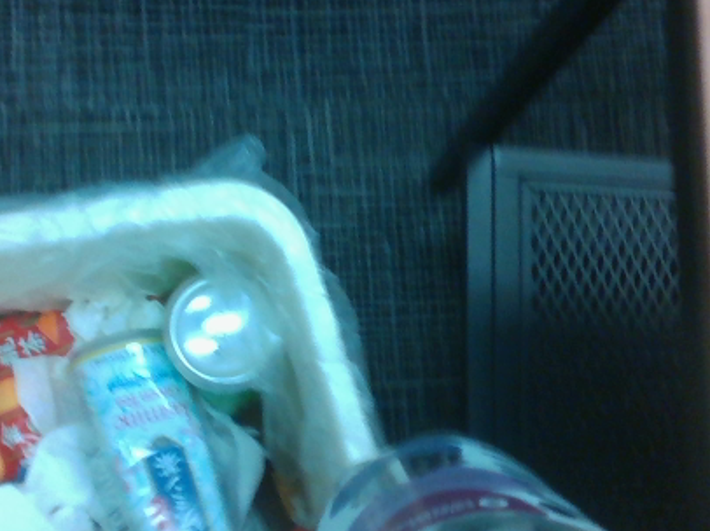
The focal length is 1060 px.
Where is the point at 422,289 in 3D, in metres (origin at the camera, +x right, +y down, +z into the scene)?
(0.053, 0.019, 0.844)

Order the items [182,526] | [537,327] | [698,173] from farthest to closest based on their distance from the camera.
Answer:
[537,327] → [182,526] → [698,173]

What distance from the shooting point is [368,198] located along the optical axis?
849 millimetres

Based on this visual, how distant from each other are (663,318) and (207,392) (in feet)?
1.284

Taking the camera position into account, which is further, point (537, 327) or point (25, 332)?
point (537, 327)

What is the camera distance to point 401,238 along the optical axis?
84.9 centimetres

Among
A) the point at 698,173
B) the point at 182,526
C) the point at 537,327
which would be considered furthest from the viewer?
the point at 537,327

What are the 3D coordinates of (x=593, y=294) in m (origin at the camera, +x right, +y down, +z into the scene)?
(0.173, 0.021, 0.787)

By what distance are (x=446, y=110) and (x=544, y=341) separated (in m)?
0.218

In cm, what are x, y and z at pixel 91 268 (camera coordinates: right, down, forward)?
(-12.7, 0.1, 50.5)

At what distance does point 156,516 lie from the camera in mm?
512

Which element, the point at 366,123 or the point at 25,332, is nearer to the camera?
the point at 25,332

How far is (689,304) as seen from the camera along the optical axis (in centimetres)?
40.1

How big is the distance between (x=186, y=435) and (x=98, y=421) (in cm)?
4.4

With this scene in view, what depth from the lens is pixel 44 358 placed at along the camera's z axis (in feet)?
1.893

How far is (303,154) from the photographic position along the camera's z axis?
2.774 feet

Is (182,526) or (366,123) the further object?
(366,123)

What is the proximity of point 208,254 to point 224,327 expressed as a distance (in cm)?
3.7

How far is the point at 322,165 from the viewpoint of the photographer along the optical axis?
2.777 ft

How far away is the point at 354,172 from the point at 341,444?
0.423 meters

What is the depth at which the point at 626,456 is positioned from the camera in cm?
76.6

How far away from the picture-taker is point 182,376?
53.8 cm

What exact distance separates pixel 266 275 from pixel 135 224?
0.218 feet
